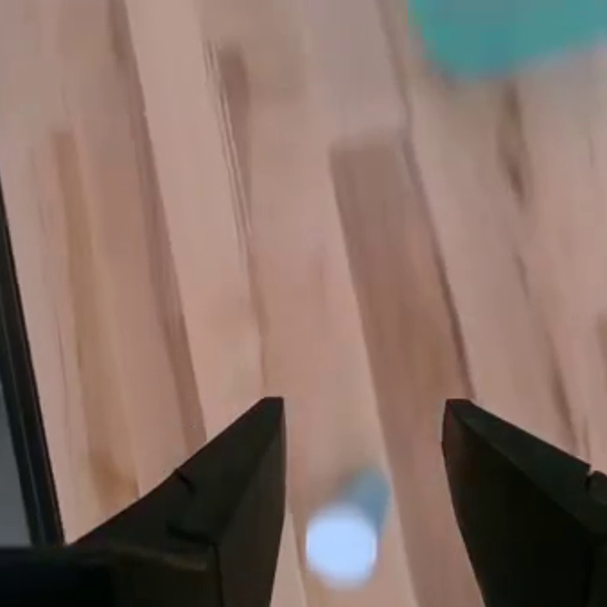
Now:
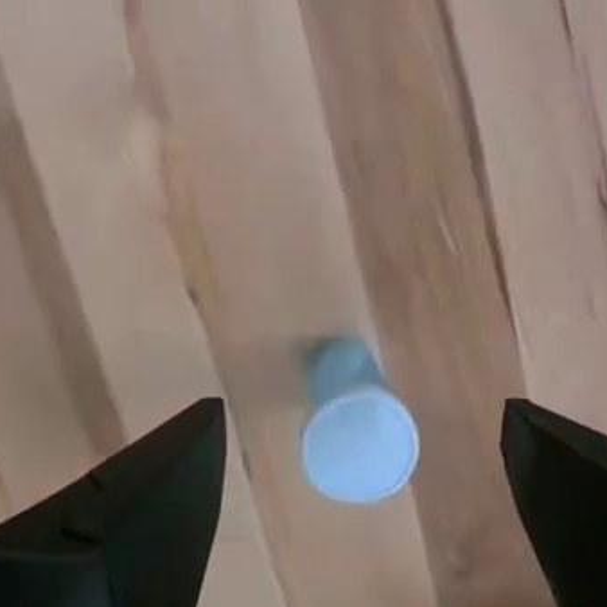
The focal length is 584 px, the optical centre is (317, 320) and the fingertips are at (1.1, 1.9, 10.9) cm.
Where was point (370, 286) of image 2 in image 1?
[386, 435]
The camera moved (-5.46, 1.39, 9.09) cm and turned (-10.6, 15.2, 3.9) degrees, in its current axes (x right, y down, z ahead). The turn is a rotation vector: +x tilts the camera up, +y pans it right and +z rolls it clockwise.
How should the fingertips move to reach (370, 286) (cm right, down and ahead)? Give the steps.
In image 1: (386, 435)
Lens distortion: small
Without the rotation = (386, 435) rotated by (10.6, -15.2, -3.9) degrees = (234, 326)
Parallax in x = 234 - 370 = -136 px
Pixels from centre = 234 - 317 = -83 px
Depth = (focal length · move right - pixels from centre · move ahead) / parallax = (584 · (-5.46) - (-83) · 9.09) / (-136) = (-3188.64 - (-754.47)) / (-136) = -2434.17 / (-136) = 17.9 cm
Right of the camera = (x - centre x) · depth / focal length = (370 - 317) · 17.9 / 584 = 1.6 cm
Down from the camera = (y - centre y) · depth / focal length = (286 - 320) · 17.9 / 584 = -1.0 cm
From the fingertips = (right, down, depth) - fingertips = (1.6, -1.0, 17.9) - (1.1, 1.9, 10.9) = (0.5, -2.9, 7.0) cm
Would closing now pinch that exact spot? no
